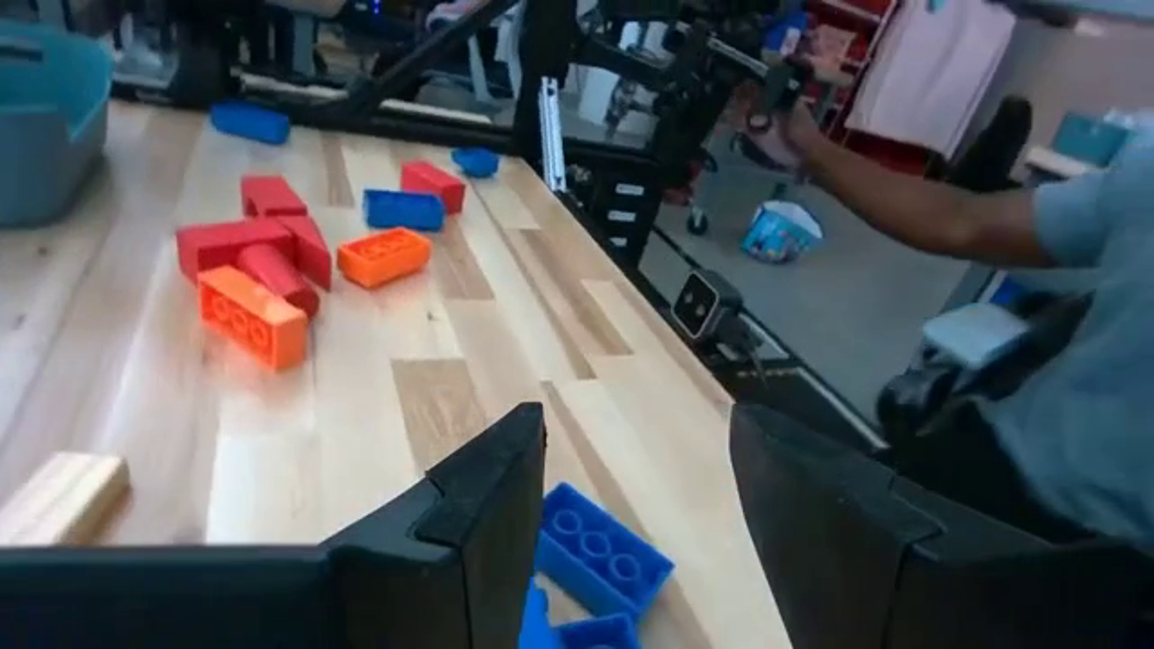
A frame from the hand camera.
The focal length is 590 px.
Please give distance of the orange block @ (246, 314) from the blue block @ (603, 565). Reply in plain English. From the orange block @ (246, 314) to the blue block @ (603, 565) it is 0.233 m.
How long does the orange block @ (246, 314) measure from end to end? Reply in plain English. Physically, the orange block @ (246, 314) is about 0.071 m in length.
Given the orange block @ (246, 314) and the blue block @ (603, 565), return the one farther from the camera. Reply in plain English. Depth comparison of the orange block @ (246, 314) and the blue block @ (603, 565): the farther is the orange block.
